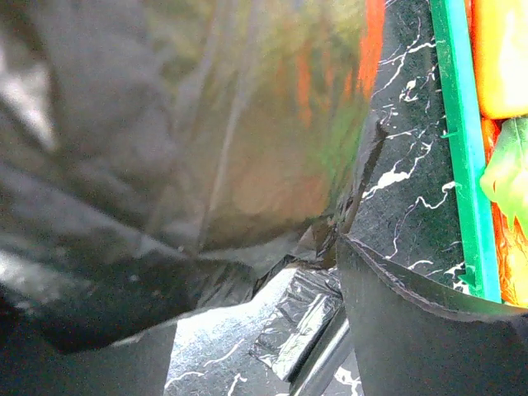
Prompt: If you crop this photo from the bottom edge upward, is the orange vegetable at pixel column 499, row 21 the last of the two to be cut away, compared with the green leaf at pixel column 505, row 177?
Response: Yes.

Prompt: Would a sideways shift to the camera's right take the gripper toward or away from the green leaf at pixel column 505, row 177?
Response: Toward.

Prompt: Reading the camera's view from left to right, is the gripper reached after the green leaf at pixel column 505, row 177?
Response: No.

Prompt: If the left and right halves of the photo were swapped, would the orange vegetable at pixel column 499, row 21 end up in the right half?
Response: No.

